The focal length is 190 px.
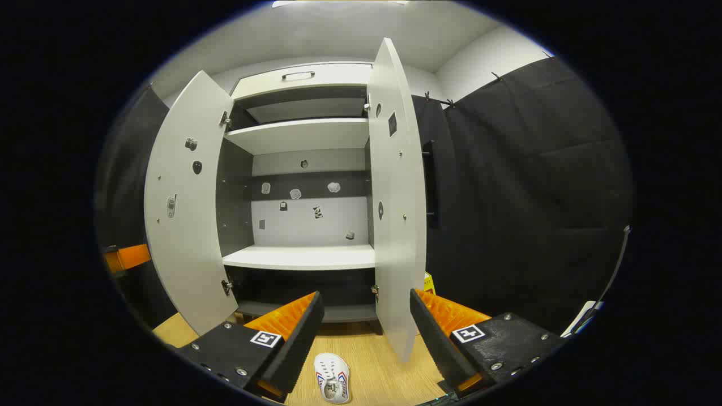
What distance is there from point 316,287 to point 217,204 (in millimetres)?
519

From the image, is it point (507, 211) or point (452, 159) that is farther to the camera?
point (452, 159)

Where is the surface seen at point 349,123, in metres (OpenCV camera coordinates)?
(-0.037, -0.279, 0.511)

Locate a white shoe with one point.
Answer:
[332, 385]

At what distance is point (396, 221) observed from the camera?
27.6cm

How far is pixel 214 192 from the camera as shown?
411 mm

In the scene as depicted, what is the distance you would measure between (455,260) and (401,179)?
0.94 meters

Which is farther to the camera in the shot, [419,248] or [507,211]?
[507,211]

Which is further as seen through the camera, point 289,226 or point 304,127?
point 289,226

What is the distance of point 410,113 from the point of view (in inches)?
8.47

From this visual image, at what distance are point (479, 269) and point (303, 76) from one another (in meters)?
1.36

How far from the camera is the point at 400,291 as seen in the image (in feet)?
0.83

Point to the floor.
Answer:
(383, 367)

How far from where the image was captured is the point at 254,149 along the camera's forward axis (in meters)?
0.62

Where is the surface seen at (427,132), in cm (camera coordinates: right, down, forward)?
(40.5, -49.1, 97.0)

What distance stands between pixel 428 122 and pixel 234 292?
4.507 feet

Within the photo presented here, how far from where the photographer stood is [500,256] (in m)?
0.72

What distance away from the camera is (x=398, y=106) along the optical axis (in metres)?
0.23

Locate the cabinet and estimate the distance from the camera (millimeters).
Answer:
(303,136), 576 millimeters

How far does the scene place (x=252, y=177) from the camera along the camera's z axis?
68.7cm
